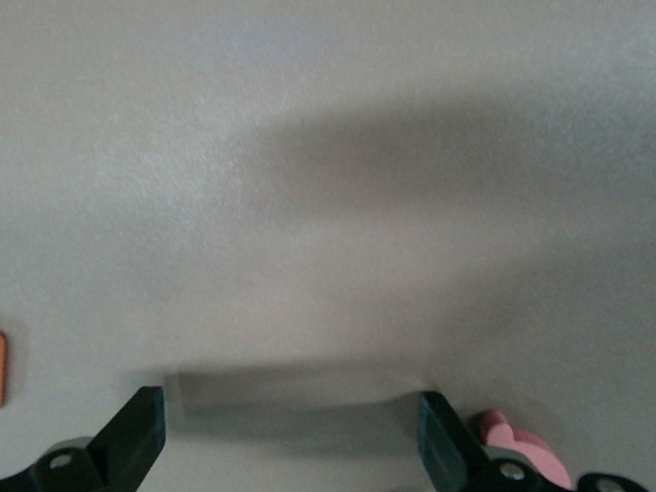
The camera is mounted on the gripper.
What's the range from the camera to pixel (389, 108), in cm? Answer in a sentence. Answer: Pixel (389, 108) sits 12.6 cm from the camera.
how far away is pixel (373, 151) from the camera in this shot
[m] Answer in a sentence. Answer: Pixel (373, 151) appears at a camera distance of 0.129 m.
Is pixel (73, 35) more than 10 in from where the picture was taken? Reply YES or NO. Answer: NO
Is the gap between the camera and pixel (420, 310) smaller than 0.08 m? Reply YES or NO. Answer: NO
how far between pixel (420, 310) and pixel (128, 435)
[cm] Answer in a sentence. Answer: The direct distance between pixel (420, 310) and pixel (128, 435) works out to 9.3 cm.
